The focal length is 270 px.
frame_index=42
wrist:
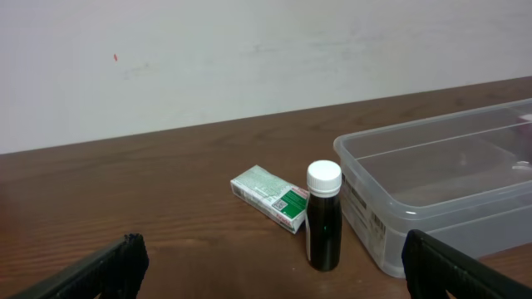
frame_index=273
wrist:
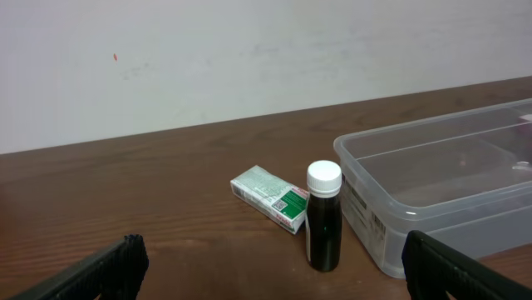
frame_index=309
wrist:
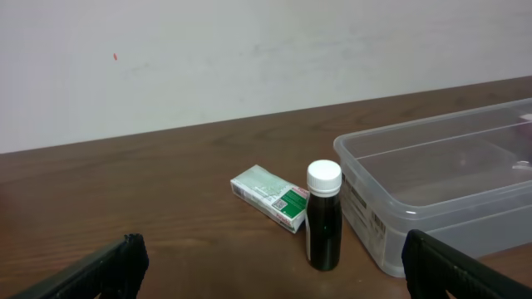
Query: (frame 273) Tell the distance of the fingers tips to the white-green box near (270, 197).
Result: 23.9 centimetres.
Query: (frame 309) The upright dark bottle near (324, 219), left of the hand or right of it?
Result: Right.
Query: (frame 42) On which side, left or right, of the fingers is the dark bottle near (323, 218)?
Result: Right.
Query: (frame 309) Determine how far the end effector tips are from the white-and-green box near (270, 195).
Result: 24.1 centimetres.
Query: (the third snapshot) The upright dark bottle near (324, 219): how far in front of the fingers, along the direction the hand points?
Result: 11.8 centimetres.
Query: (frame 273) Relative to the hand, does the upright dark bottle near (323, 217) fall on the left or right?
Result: Right.
